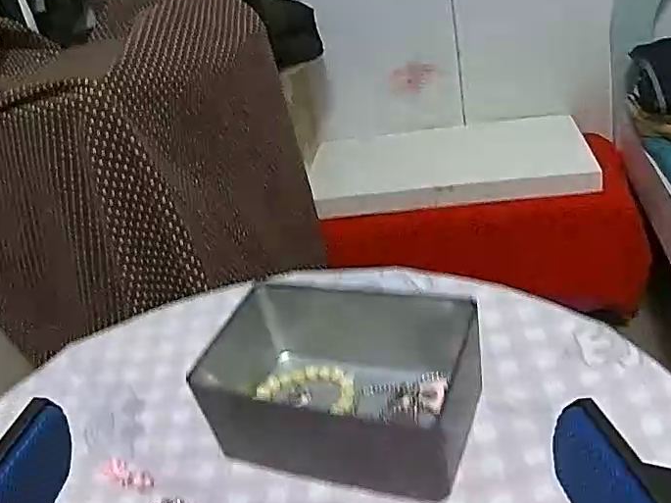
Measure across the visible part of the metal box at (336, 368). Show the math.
True size ~ 11.3 cm
Edge pixels: (315, 478), (352, 290)
Apparent size = sqrt((352 - 315)**2 + (478 - 290)**2) = 192 px
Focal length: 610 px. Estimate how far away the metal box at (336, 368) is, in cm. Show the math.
Distance from the camera = focal length * true size / apparent size = 610 * 11.3 / 192 = 35.9 cm
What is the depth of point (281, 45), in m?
1.20
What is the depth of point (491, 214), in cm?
116.9
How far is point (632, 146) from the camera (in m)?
1.22
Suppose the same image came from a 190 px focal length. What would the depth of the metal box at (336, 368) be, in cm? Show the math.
Distance from the camera = focal length * true size / apparent size = 190 * 11.3 / 192 = 11.2 cm
